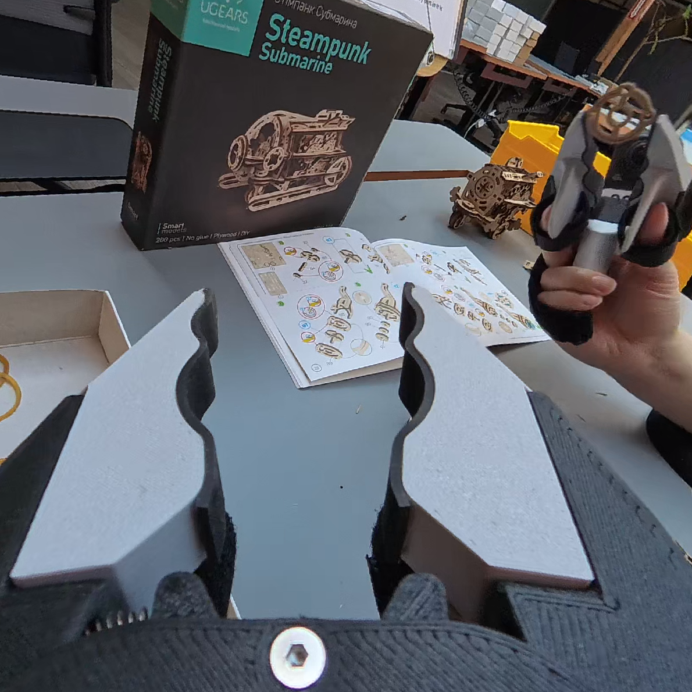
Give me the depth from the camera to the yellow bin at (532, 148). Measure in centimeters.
Approximately 61.7 centimeters

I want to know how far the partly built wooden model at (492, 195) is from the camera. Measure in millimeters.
Approximately 536 millimeters

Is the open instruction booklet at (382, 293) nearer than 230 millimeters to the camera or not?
No

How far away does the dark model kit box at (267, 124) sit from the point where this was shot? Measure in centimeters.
Approximately 29.0 centimeters

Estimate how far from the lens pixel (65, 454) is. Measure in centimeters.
Approximately 7.6 centimeters

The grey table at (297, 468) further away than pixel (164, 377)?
Yes

